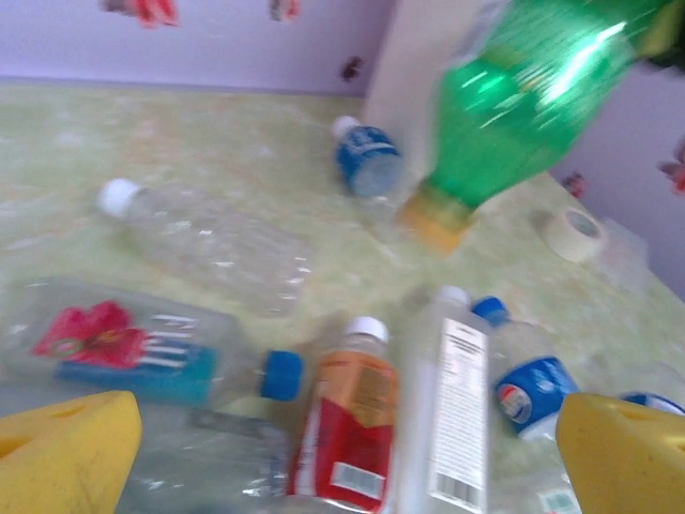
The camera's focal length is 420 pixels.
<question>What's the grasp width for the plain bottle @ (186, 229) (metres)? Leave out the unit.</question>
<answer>0.064</answer>
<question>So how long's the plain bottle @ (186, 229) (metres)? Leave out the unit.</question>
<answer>0.164</answer>
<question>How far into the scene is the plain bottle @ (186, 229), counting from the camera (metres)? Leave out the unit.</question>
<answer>0.294</answer>
